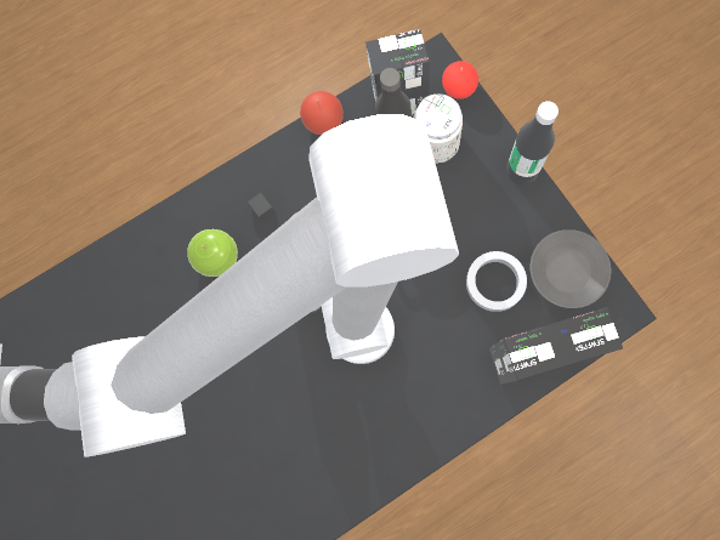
The distance from the camera to the box seen at (555, 346) is 83 cm.
In the depth comparison of the block seen at (261, 206) and the bottle seen at (533, 146), the closer one is the bottle.
Out of the point at (698, 96) and the point at (549, 276), the one further from the camera is the point at (698, 96).
